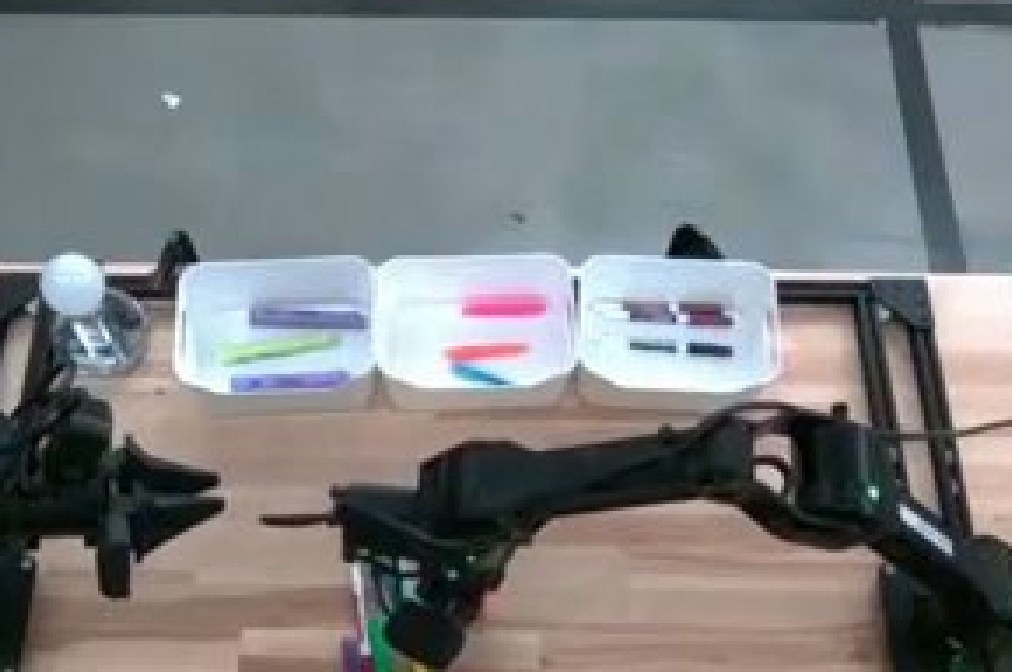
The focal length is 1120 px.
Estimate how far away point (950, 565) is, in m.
0.86
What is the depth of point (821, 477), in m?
0.75
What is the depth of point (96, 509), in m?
0.82
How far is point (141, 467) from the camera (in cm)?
86.8
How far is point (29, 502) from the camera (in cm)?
80.3
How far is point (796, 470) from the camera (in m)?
0.76
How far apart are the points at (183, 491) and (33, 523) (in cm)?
12.3
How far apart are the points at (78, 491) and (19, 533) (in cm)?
5.6
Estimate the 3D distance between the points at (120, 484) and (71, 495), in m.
0.07
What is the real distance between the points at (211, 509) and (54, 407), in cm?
13.9
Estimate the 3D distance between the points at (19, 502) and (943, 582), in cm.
70.5
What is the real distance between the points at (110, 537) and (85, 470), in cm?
6.6
